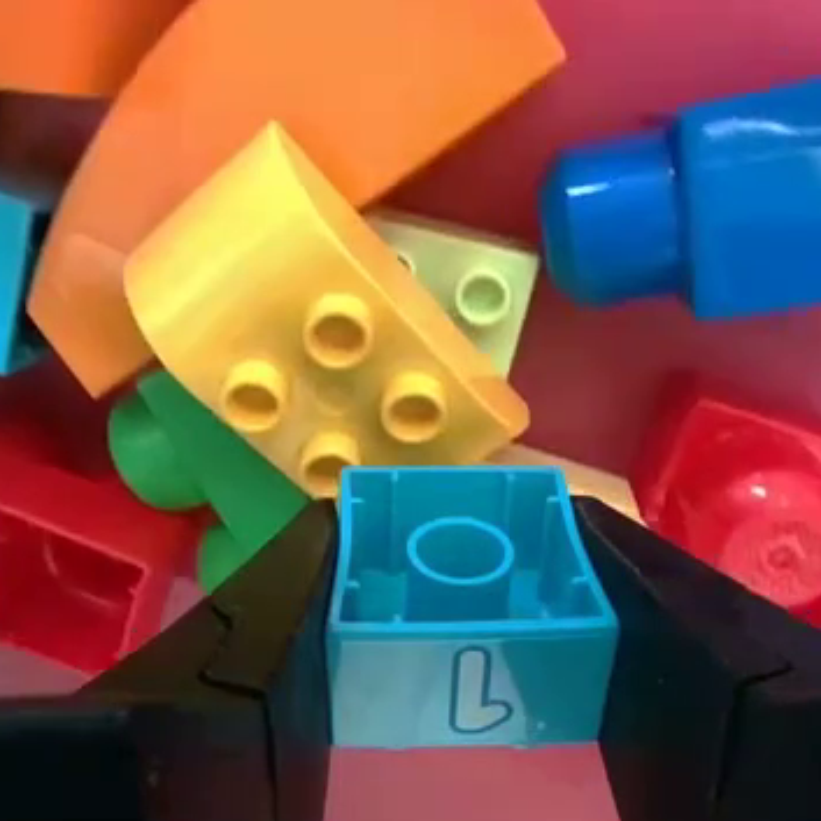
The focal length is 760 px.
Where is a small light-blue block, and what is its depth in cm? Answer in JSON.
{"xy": [468, 598], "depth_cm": 9.1}
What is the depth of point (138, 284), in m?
0.109
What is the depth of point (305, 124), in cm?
11.2
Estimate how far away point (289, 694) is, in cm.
6.7
